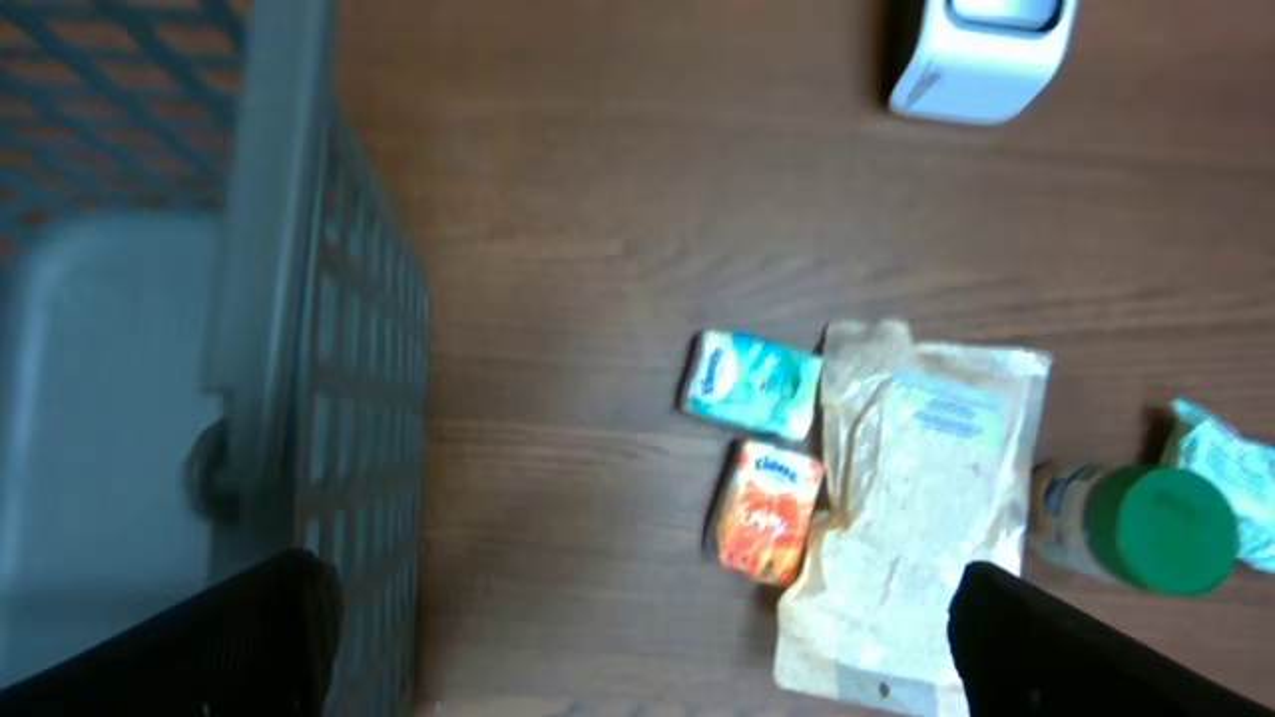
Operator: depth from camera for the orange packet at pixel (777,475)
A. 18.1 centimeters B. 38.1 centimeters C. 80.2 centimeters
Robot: B.
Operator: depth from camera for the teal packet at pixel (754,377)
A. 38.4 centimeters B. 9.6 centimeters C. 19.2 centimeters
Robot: A.
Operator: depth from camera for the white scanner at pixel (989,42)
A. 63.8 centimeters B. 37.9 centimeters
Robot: B.
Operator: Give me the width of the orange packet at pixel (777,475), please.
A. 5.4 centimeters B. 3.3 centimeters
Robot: A.
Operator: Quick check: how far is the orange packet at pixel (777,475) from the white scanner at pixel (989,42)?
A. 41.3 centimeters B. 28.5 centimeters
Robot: B.
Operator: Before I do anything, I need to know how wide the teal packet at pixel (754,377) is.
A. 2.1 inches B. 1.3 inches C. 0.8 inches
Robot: A.
